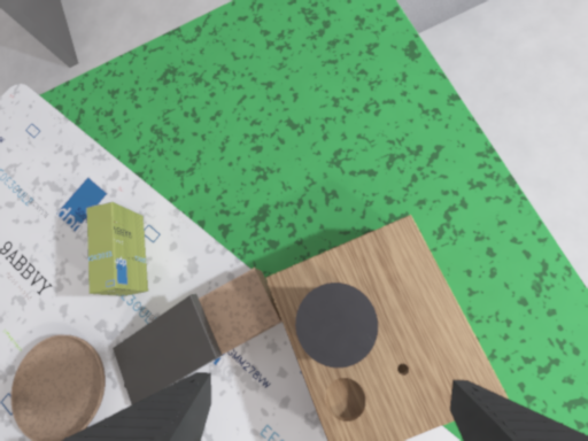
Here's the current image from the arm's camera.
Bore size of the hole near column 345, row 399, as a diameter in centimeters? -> 2.3
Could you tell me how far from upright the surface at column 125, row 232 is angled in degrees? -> 0
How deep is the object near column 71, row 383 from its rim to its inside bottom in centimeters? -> 1.0
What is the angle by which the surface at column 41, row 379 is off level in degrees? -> 0
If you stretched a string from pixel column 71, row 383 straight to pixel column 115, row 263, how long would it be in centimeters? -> 10.8
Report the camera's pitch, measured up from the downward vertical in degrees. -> 17
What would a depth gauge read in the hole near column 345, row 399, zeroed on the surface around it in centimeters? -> 0.8
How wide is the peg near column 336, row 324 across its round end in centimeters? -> 4.2
